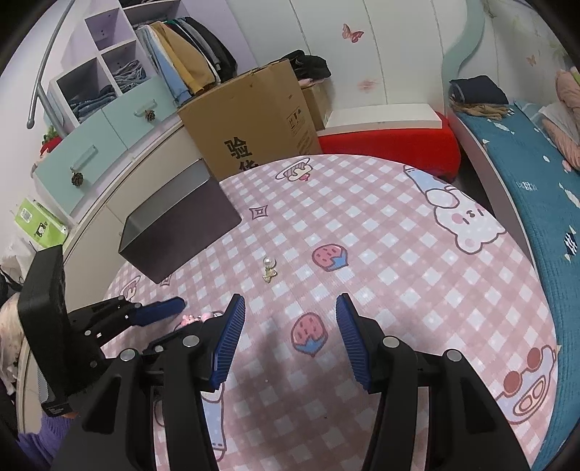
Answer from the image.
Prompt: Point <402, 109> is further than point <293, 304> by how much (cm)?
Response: roughly 82.7 cm

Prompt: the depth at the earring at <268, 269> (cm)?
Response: roughly 20.1 cm

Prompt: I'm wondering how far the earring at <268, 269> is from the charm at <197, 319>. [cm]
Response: roughly 8.5 cm

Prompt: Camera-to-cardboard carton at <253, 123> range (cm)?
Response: roughly 74.7 cm

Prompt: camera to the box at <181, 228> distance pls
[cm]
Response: roughly 22.6 cm

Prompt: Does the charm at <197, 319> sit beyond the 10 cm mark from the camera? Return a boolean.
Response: true

